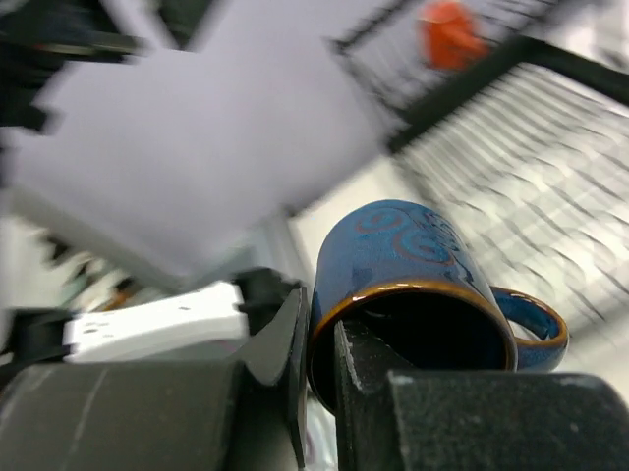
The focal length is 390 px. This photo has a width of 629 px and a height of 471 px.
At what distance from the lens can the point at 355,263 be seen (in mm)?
120

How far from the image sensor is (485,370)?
0.126 meters

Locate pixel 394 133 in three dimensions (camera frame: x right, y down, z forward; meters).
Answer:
(0.121, -0.180, 0.645)

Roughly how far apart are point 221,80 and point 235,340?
1.300 ft

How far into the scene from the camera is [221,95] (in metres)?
0.617

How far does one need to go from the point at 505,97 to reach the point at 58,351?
691 mm

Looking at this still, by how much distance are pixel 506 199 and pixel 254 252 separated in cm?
45.3

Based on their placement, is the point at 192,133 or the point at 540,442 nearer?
the point at 540,442

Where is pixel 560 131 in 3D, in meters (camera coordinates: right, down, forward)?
(0.319, -0.147, 0.512)

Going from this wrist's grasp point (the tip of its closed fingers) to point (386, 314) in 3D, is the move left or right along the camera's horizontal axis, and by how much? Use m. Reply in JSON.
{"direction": "right", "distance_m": 0.028}

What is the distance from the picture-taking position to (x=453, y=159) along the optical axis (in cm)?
58.4

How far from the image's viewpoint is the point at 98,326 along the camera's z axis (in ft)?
1.475

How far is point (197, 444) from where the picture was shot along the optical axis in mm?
36

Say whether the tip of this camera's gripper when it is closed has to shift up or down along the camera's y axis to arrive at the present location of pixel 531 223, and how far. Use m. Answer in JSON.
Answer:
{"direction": "up", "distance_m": 0.041}

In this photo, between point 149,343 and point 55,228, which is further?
point 55,228

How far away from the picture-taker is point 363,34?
627mm

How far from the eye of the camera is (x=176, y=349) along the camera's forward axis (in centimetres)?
48.1

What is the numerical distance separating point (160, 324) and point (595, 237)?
508mm

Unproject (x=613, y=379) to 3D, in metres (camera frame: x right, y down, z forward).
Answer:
(0.284, 0.134, 0.372)

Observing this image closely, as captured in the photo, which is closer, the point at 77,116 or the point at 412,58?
the point at 77,116

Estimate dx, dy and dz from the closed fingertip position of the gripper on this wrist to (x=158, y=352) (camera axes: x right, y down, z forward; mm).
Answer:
(-199, 119, 322)

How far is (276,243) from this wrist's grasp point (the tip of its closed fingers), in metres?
0.584

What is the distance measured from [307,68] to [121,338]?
487 mm

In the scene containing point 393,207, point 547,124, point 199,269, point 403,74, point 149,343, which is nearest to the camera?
point 393,207

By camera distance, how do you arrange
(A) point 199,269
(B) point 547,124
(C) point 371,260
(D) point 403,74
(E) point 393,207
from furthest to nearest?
1. (A) point 199,269
2. (D) point 403,74
3. (B) point 547,124
4. (E) point 393,207
5. (C) point 371,260

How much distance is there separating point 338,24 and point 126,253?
1.856 feet

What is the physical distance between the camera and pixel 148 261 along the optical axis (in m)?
0.788
